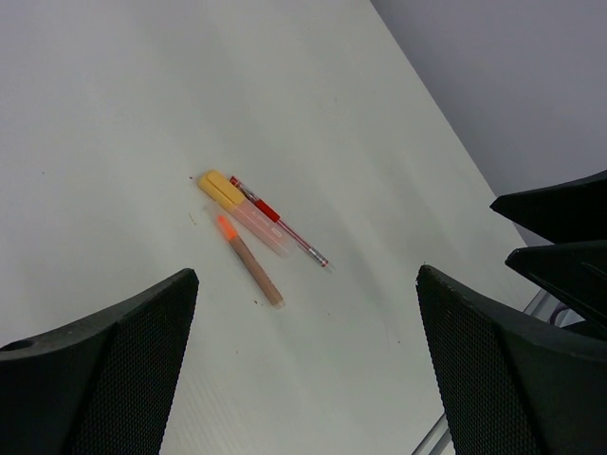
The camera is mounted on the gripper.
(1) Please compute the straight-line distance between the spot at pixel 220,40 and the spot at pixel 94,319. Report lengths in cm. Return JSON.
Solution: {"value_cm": 46.9}
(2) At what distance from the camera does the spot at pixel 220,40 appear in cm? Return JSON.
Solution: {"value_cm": 47.6}
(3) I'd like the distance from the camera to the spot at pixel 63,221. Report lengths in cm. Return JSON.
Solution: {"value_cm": 28.9}
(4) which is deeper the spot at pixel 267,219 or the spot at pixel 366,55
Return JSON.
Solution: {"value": "spot at pixel 366,55"}
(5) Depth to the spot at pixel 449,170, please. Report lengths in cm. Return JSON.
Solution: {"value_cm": 65.6}
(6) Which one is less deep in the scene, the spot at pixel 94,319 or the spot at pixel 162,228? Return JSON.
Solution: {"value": "spot at pixel 94,319"}
